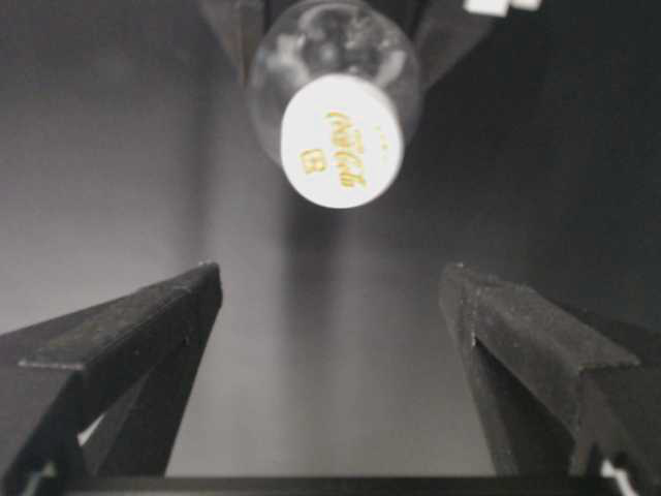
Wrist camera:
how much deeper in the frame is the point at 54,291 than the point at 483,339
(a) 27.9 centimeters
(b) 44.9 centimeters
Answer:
(a)
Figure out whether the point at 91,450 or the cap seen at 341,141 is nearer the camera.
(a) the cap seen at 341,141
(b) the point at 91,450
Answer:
(b)
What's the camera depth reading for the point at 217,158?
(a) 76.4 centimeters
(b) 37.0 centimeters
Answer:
(b)
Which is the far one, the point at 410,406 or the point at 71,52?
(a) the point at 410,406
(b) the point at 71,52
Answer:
(a)
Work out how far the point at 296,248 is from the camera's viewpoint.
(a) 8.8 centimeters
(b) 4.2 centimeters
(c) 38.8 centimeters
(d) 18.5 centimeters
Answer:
(c)
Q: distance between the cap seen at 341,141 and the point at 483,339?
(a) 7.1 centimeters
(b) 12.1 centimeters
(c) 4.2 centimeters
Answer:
(a)
